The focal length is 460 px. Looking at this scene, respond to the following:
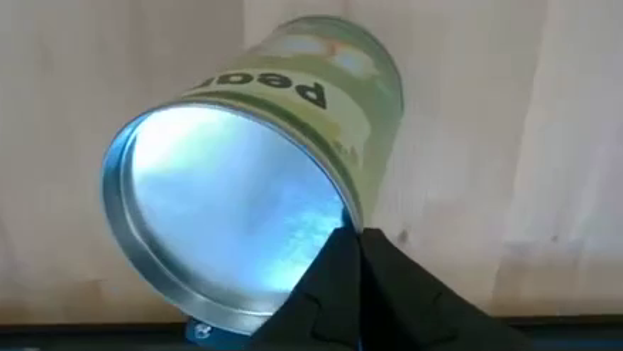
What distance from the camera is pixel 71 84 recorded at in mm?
222

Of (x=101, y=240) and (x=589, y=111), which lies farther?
(x=101, y=240)

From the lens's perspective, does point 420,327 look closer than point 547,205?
Yes

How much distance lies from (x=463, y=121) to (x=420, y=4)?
2.48 inches

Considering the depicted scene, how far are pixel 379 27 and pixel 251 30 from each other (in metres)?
0.060

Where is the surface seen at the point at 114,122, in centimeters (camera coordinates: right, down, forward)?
(-10.0, -2.7, 23.0)

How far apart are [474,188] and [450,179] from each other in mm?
15

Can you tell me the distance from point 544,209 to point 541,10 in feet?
0.356

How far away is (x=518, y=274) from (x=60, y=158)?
26.8 centimetres

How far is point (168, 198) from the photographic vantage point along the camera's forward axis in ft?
0.409

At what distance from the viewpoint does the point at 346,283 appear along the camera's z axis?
0.074m

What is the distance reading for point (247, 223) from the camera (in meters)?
0.124

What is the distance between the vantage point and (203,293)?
135 mm

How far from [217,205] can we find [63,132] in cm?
15.2

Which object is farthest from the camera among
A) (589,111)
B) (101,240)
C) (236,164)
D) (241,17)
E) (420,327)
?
(101,240)

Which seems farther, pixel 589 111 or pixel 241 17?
pixel 589 111

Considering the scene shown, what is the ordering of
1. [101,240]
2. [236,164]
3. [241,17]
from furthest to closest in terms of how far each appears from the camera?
[101,240] > [241,17] > [236,164]

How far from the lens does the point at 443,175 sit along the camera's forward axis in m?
0.249

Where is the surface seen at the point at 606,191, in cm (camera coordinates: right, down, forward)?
(16.4, 0.9, 25.6)

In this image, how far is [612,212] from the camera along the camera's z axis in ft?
0.859

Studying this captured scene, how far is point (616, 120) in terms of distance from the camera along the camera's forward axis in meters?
0.239

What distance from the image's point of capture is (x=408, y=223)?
26.0 cm

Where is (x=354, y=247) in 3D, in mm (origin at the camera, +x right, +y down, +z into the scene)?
(8, 14, 89)
